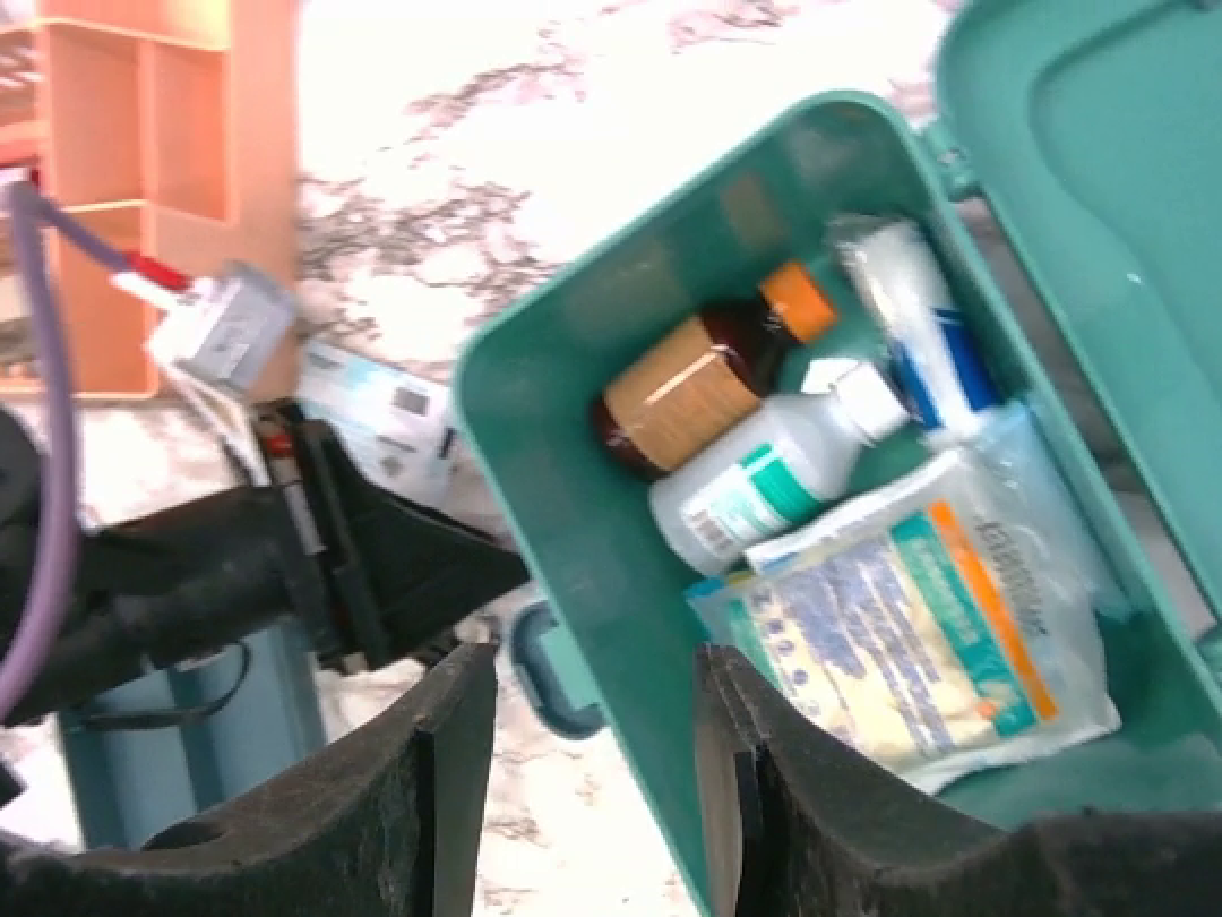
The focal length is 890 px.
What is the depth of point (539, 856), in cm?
44.4
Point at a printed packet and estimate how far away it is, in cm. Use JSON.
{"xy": [935, 623], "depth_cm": 29.4}
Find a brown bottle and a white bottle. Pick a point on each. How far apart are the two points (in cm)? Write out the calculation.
Brown bottle: pixel (686, 390), depth: about 33.8 cm
White bottle: pixel (777, 474), depth: about 32.8 cm
Offset across the image: about 4.6 cm
Depth offset = 33.8 - 32.8 = 1.0 cm
Straight-line distance = sqrt(offset across the image^2 + depth offset^2) = sqrt(4.6^2 + 1.0^2) = 4.7 cm
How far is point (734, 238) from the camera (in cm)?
29.8
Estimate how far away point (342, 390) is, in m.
0.451
